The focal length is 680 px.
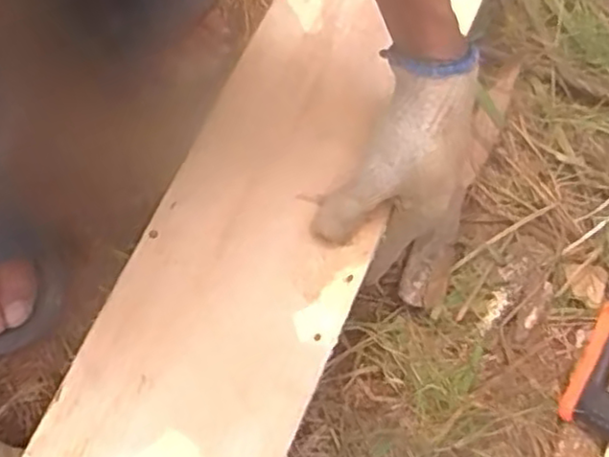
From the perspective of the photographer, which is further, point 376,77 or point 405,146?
point 376,77

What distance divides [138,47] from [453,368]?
14.62 inches

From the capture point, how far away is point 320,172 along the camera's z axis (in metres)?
0.482

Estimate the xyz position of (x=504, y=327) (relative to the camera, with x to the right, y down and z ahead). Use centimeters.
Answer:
(16.0, 7.8, 54.0)

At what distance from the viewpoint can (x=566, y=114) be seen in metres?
0.618

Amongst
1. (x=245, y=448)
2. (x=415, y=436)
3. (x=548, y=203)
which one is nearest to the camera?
(x=245, y=448)

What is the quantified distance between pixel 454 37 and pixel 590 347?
0.276m

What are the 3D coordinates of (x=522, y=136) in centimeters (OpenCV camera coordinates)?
(19.6, -8.3, 60.7)

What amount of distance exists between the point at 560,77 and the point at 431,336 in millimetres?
275

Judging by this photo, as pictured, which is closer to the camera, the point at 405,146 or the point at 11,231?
the point at 405,146

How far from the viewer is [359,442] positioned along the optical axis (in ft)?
1.632

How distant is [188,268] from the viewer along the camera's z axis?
457 millimetres

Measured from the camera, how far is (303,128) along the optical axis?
49.8 centimetres

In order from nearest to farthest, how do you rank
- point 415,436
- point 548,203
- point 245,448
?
1. point 245,448
2. point 415,436
3. point 548,203

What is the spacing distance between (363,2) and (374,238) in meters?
0.190

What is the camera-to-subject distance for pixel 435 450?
498 mm

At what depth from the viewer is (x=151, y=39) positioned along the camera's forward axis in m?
0.580

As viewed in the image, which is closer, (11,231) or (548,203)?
(11,231)

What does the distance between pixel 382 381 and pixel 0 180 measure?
32.7 centimetres

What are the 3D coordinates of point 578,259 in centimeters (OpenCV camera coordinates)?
(22.4, 2.5, 55.4)

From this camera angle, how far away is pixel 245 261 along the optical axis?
46.0cm

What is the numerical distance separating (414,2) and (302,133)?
0.445 feet

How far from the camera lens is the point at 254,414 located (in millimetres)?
433
